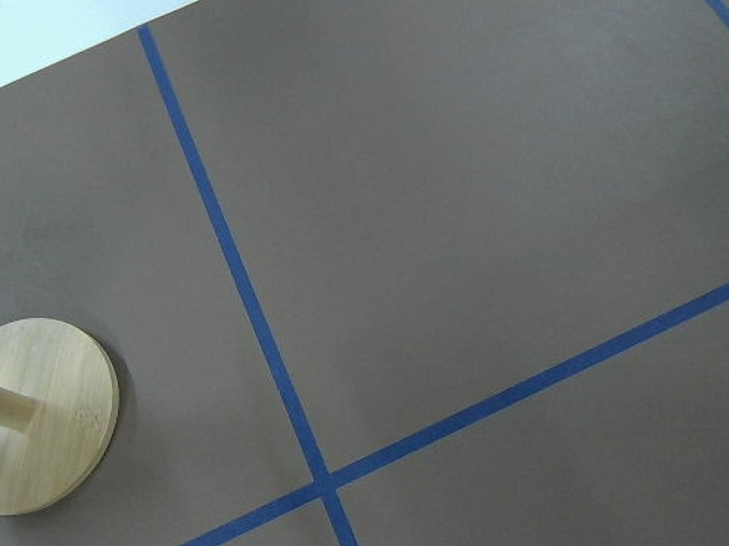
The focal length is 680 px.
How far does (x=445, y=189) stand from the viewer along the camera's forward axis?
0.481m

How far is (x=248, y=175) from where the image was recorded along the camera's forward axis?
50.5 cm

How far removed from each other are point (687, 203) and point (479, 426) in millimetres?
205

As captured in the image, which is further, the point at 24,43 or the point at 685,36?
the point at 24,43

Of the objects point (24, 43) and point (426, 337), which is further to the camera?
point (24, 43)

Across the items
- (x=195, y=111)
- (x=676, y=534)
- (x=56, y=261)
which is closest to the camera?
(x=676, y=534)

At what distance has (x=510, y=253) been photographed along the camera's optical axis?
1.498ft

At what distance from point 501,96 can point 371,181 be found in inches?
4.53

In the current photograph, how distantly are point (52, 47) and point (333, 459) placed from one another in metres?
0.433

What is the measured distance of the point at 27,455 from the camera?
0.436m

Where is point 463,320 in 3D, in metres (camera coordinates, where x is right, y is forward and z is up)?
(0.064, 0.444, -0.031)

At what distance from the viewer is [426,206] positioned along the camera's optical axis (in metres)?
0.477

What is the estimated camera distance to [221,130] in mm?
522

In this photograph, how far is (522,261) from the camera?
1.489 ft

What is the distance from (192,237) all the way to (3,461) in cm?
18.8

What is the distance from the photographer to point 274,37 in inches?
21.59

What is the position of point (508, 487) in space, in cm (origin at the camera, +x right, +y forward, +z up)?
(8.6, 40.2, -12.8)

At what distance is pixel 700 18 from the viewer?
505mm

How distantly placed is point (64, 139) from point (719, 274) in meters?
0.482

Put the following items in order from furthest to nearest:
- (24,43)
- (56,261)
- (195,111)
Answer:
(24,43) > (195,111) > (56,261)

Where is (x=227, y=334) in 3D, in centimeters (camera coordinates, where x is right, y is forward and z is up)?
(-9.2, 46.1, -4.2)

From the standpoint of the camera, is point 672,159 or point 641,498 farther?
point 672,159

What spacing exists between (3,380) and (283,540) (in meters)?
0.216
